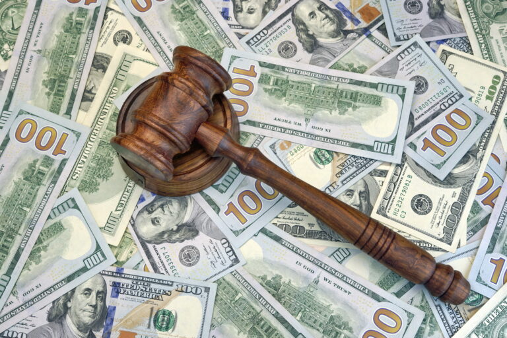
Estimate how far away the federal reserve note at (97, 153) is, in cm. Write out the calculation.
Opposite edges: (150, 54), (99, 227)
Physical size: about 14.3 cm
Size in the image = sqrt((150 - 99)^2 + (227 - 54)^2) = 180 px
Focal length: about 630 px
Depth = focal length * physical size / size in the image = 630 * 14.3 / 180 = 50.0 cm
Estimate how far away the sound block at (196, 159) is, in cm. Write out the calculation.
Opposite edges: (115, 131), (239, 131)
Physical size: about 9.5 cm
Size in the image = 239 - 115 = 124 px
Depth = focal length * physical size / size in the image = 630 * 9.5 / 124 = 48.3 cm
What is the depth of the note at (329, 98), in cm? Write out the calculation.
Opposite edges: (224, 93), (407, 127)
Physical size: about 14.7 cm
Size in the image = sqrt((407 - 224)^2 + (127 - 93)^2) = 186 px
Depth = focal length * physical size / size in the image = 630 * 14.7 / 186 = 49.8 cm
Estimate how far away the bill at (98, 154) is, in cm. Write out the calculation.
Opposite edges: (149, 53), (98, 227)
Physical size: about 14.2 cm
Size in the image = sqrt((149 - 98)^2 + (227 - 53)^2) = 181 px
Depth = focal length * physical size / size in the image = 630 * 14.2 / 181 = 49.4 cm
